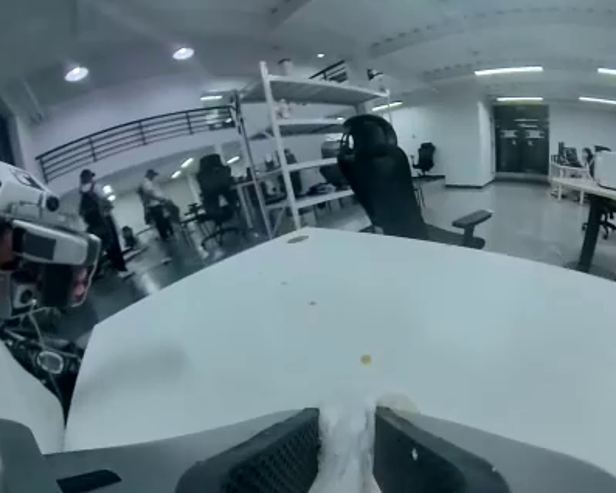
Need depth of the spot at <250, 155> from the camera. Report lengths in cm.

257.8 centimeters

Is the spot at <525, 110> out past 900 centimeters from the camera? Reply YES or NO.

NO

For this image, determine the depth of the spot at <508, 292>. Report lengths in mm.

209 millimeters

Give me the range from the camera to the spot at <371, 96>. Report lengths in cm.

300.0 centimeters

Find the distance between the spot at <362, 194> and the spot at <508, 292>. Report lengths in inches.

36.6 inches

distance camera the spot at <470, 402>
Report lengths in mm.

112 millimeters

